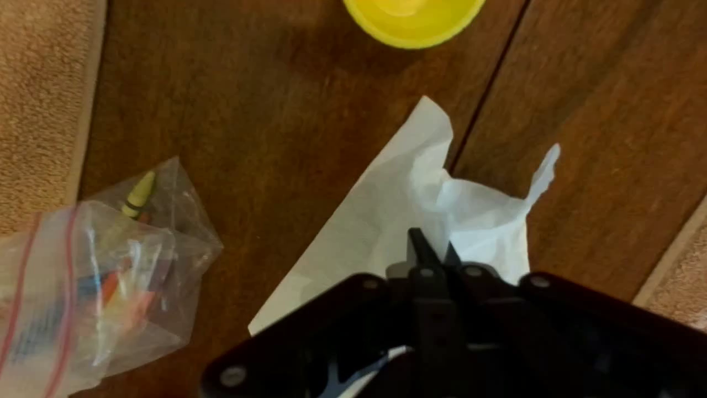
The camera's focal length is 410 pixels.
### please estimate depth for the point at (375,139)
20.7cm

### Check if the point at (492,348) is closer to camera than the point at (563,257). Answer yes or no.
Yes

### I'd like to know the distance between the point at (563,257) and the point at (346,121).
15.0cm

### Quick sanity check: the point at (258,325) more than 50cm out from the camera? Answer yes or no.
No

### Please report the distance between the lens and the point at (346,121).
20.3cm

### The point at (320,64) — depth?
19.3cm

